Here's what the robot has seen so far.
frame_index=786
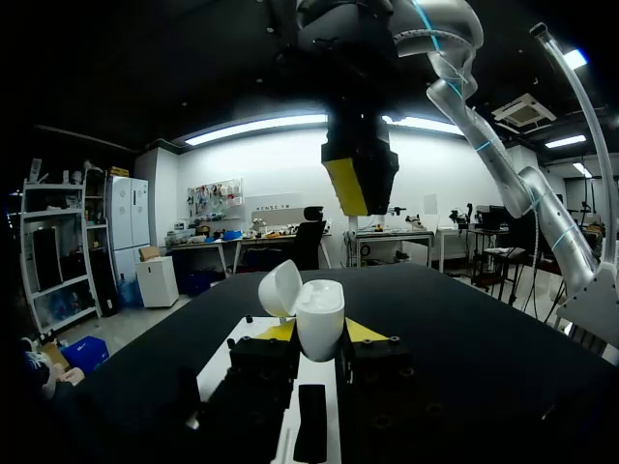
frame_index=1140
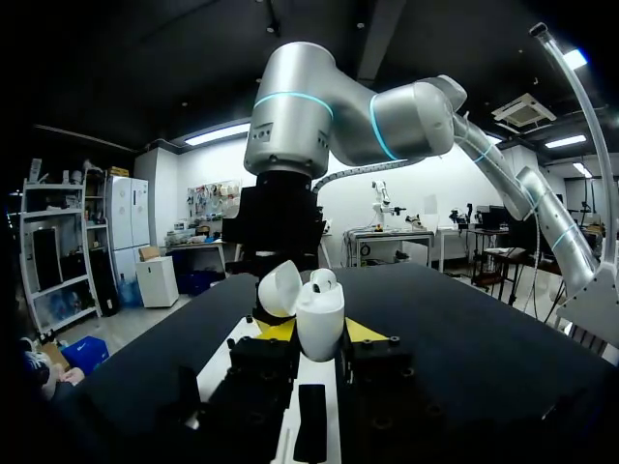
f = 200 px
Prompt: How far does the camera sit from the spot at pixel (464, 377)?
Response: 0.5 ft

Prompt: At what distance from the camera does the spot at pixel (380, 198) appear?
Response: 8.7 ft

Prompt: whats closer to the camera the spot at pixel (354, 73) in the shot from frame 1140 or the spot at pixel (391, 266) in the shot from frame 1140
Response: The spot at pixel (391, 266) in the shot from frame 1140

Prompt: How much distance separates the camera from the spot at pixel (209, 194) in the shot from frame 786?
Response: 9.9 ft

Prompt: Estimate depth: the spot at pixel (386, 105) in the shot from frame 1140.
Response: 0.6 ft

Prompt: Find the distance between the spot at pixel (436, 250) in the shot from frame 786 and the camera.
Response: 9.6 ft

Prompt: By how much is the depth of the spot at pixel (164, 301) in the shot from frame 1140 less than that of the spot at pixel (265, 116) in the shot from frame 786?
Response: 2.1 ft

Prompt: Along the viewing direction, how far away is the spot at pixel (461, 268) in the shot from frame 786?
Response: 10.2 ft

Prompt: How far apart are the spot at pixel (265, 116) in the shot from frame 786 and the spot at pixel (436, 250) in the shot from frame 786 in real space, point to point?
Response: 11.1 ft

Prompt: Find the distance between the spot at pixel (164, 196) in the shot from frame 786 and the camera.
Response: 9.0 ft

